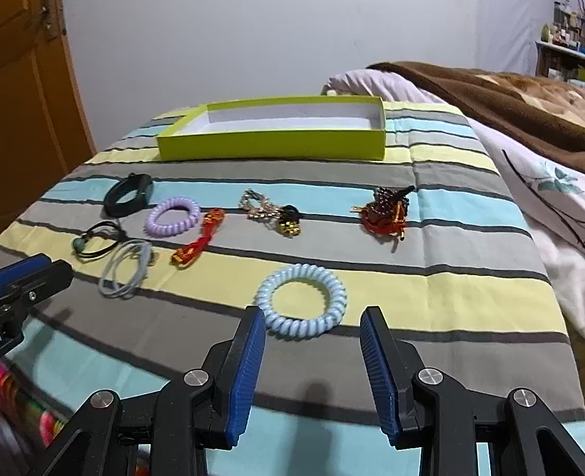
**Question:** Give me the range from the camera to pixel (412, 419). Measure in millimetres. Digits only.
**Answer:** 65

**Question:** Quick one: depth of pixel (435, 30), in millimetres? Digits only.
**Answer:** 1323

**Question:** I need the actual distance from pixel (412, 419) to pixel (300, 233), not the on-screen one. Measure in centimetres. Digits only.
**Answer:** 18

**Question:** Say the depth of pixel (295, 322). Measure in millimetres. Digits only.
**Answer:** 171

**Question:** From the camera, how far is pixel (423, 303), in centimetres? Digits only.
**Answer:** 18

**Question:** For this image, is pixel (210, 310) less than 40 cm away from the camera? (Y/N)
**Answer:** Y.

